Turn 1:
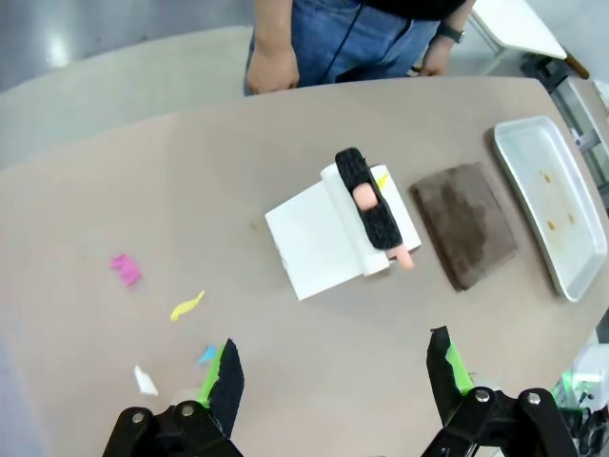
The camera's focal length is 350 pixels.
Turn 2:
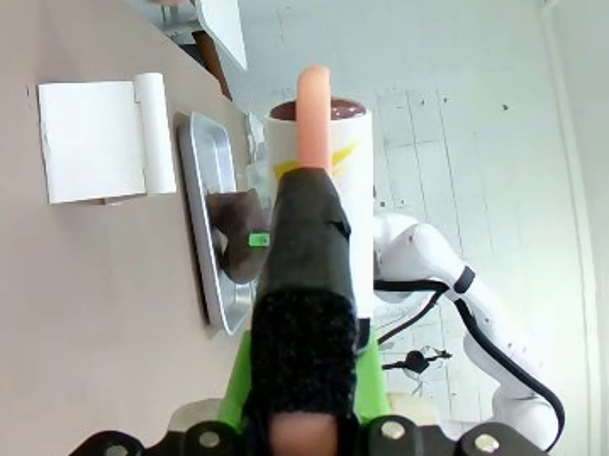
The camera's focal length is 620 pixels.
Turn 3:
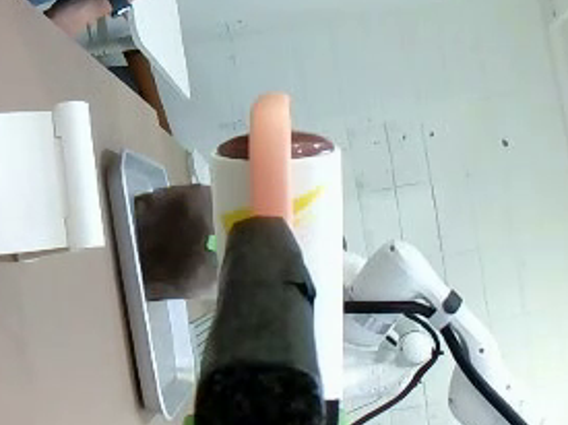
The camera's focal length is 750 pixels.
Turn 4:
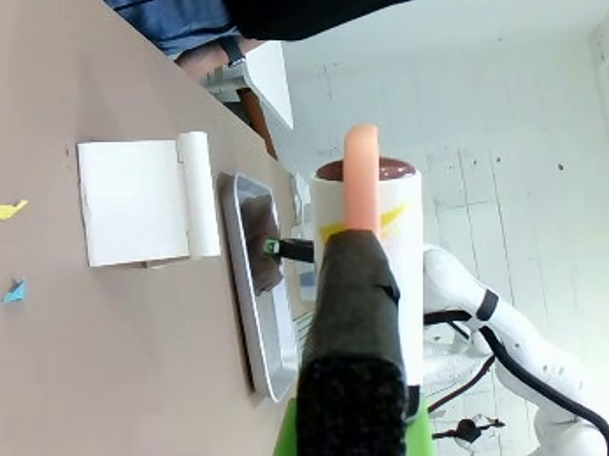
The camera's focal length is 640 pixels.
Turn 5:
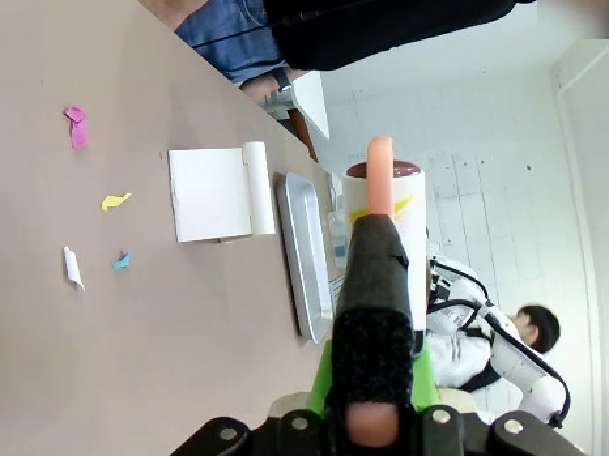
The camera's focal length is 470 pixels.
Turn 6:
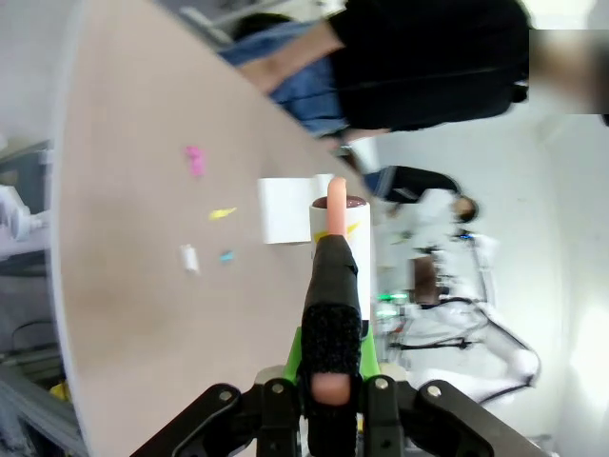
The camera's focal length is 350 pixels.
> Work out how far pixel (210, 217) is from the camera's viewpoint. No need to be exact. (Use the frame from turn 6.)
The depth is 40 centimetres.
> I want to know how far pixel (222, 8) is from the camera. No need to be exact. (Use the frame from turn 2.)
That's 155 centimetres.
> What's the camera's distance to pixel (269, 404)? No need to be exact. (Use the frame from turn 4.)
Around 103 centimetres.
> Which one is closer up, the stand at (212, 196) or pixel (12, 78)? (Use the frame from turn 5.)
The closer one is pixel (12, 78).
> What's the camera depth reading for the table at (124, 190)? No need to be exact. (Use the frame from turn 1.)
34 centimetres, roughly.
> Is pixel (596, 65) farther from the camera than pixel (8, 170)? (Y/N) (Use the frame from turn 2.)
Y
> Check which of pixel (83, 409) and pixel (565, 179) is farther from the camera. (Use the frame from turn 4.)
Pixel (565, 179), it's more distant.
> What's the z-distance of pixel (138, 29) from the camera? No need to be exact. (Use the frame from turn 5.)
Close to 46 centimetres.
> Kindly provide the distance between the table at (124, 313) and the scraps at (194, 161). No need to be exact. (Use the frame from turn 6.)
19 centimetres
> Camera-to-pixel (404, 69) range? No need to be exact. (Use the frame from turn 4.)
I'd say 432 centimetres.
